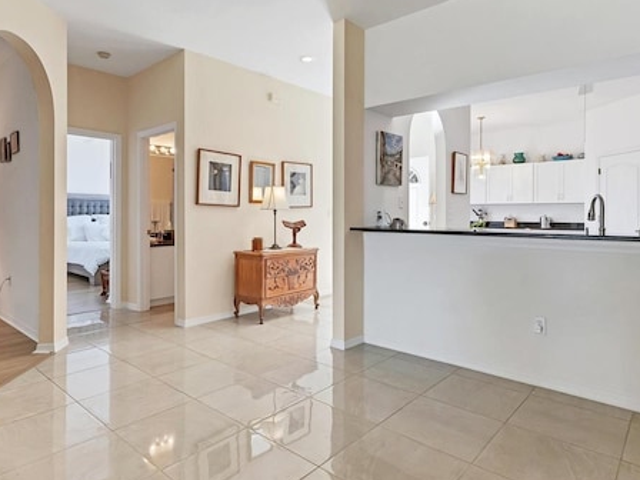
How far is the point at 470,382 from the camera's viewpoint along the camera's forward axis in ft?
9.94

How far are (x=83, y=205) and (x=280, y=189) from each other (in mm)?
5974

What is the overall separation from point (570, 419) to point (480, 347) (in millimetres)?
806

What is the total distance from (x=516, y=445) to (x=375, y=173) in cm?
248

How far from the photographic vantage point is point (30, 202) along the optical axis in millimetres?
3771

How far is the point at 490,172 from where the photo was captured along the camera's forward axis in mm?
8097

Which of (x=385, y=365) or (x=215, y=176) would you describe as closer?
(x=385, y=365)

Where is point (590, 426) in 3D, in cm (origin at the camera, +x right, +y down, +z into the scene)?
(151, 104, 242)

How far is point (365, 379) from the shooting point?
303 centimetres

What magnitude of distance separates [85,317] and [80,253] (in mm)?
2482

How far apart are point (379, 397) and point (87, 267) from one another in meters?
5.54

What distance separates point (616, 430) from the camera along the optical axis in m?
2.37

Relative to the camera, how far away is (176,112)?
426 cm

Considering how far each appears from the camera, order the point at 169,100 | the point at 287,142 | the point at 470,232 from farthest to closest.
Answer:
1. the point at 287,142
2. the point at 169,100
3. the point at 470,232

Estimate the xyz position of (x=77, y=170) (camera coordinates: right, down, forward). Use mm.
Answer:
(-5194, -1491, 8381)

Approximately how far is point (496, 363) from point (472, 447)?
1163 millimetres

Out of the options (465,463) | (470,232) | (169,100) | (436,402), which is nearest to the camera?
(465,463)

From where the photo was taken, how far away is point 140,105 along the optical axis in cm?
473

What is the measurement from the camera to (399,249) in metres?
3.64

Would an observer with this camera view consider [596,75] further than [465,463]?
Yes

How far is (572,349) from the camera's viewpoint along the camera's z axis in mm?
2845

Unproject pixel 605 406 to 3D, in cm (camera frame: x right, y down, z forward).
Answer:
(176, 102, 268)
